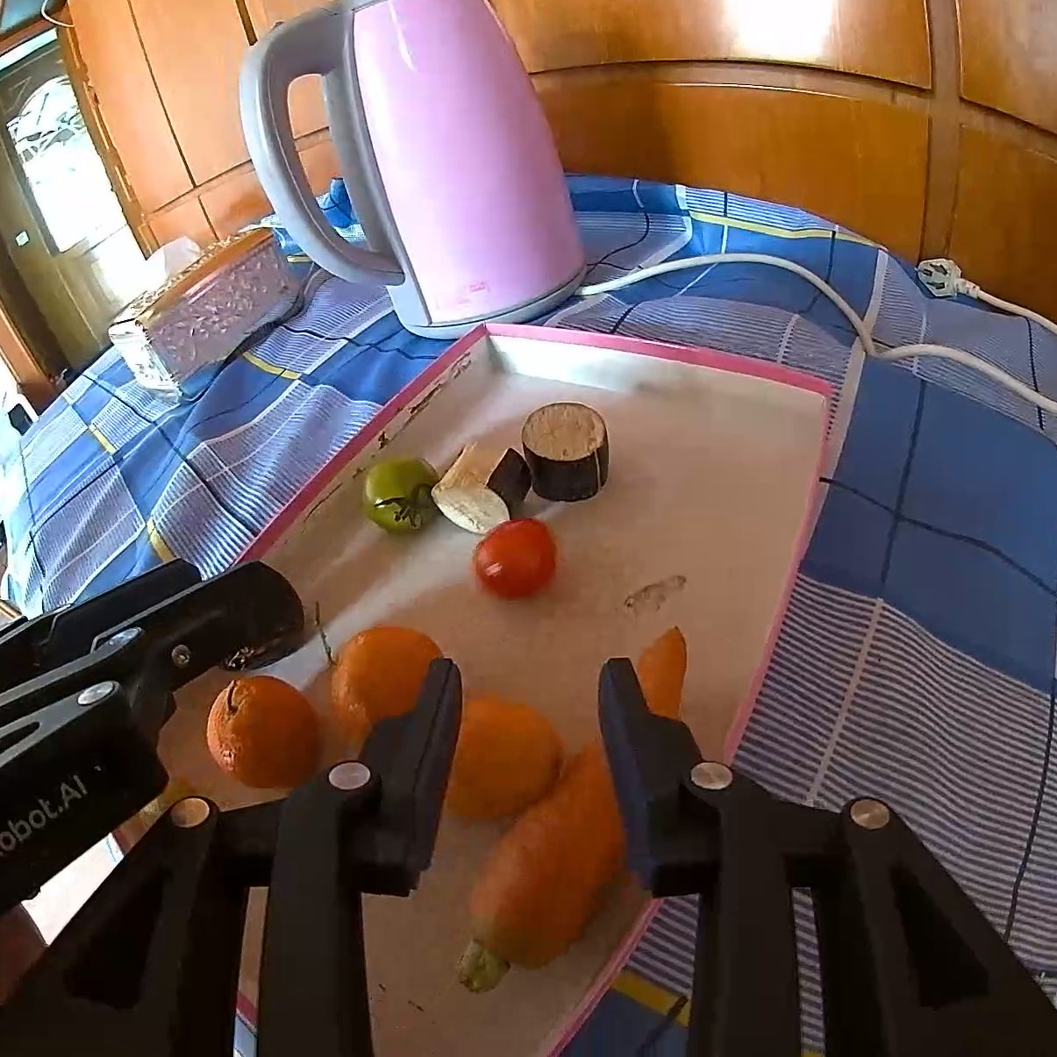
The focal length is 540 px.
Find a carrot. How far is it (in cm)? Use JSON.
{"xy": [553, 855], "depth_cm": 11.1}
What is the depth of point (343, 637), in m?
0.196
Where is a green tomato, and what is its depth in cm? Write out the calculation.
Position in the image: (396, 491)
Edge pixels: (400, 457), (400, 533)
Span in the image = 533 - 457 = 76 px
Actual span ~ 3.1 cm
Distance from the camera = focal length * actual span / span in the image = 540 * 3.1 / 76 = 22.0 cm
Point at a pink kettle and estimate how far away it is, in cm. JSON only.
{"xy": [444, 153], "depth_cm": 24.6}
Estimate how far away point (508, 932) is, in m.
0.100
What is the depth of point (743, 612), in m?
0.172
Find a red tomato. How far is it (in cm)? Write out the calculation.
Position in the image: (514, 559)
Edge pixels: (473, 559), (558, 559)
Span in the image = 558 - 473 = 85 px
Actual span ~ 2.9 cm
Distance from the camera = focal length * actual span / span in the image = 540 * 2.9 / 85 = 18.4 cm
